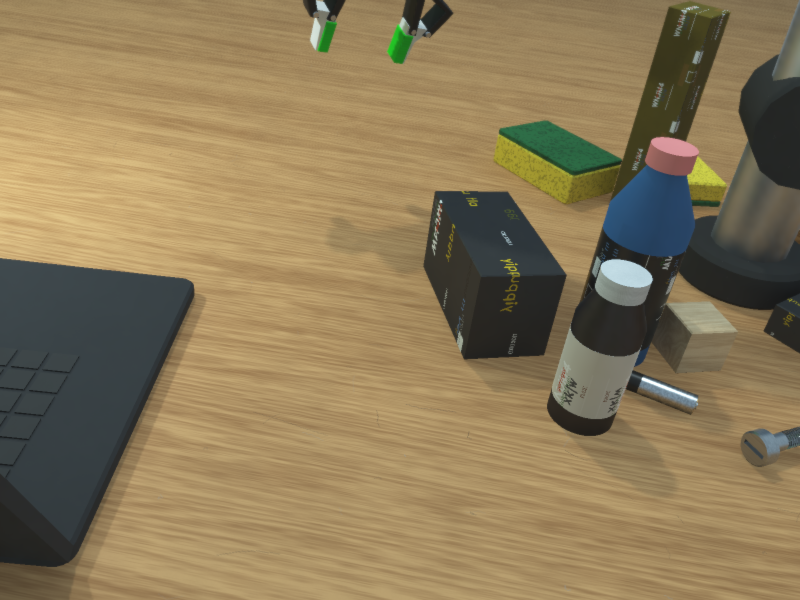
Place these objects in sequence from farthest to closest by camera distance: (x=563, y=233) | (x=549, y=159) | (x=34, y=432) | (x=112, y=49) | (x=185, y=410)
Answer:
(x=112, y=49) > (x=549, y=159) > (x=563, y=233) > (x=185, y=410) > (x=34, y=432)

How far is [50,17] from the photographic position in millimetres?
1074

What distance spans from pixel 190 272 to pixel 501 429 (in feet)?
0.888

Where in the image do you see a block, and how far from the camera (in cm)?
(694, 337), 53.0 cm

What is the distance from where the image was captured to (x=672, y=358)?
55.1cm

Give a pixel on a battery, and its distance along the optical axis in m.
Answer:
(662,392), 0.511 m

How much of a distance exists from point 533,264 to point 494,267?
2.9 cm

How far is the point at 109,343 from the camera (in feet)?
1.594

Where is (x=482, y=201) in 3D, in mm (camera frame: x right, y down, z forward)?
(64, -76, 584)

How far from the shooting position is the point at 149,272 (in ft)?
1.897

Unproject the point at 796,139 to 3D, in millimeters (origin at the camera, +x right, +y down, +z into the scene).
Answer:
(295, -119, 561)

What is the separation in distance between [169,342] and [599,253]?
297 mm

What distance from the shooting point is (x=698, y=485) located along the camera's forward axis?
45.8 centimetres

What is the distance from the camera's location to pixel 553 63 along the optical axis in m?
1.174

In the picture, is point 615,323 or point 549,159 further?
point 549,159

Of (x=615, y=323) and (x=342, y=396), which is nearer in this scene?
(x=615, y=323)

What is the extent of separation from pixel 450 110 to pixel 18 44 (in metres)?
0.560

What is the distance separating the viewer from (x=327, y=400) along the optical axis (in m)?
0.483

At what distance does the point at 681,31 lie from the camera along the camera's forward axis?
658 millimetres
